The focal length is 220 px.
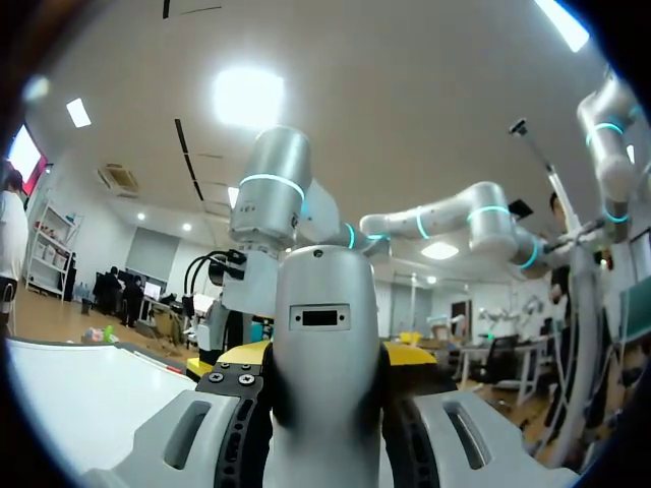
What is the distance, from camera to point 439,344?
3468mm

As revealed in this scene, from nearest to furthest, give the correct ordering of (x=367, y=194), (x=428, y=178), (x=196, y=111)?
(x=196, y=111) < (x=428, y=178) < (x=367, y=194)

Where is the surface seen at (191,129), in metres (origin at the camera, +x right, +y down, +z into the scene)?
(-1.538, -1.354, 1.733)

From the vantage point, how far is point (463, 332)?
411.9 centimetres

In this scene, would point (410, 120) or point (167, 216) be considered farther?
point (167, 216)

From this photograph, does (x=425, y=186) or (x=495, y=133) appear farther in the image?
(x=425, y=186)

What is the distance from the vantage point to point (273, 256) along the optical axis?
27.0 centimetres

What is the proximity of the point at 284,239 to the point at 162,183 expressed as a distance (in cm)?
376.1

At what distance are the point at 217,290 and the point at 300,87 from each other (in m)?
4.459

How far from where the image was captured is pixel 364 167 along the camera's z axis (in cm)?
225.8

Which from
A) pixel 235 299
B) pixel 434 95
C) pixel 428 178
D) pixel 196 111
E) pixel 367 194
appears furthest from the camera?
pixel 367 194

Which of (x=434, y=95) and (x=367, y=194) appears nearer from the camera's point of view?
(x=434, y=95)

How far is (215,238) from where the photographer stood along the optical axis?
441.5 cm

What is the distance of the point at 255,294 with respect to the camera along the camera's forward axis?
0.763 feet

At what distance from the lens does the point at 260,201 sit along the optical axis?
9.99 inches

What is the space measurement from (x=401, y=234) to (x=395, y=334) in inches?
178.54

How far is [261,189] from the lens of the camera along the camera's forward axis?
0.258 meters

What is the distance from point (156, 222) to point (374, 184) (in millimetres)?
4989

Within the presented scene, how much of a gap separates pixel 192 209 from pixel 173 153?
157.6 cm

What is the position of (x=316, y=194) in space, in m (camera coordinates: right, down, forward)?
(-0.024, -0.099, 0.363)

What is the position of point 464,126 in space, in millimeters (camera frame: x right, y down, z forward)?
(1224, -1149, 1447)

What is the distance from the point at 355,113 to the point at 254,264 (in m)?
1.868

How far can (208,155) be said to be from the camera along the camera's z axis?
7.046ft
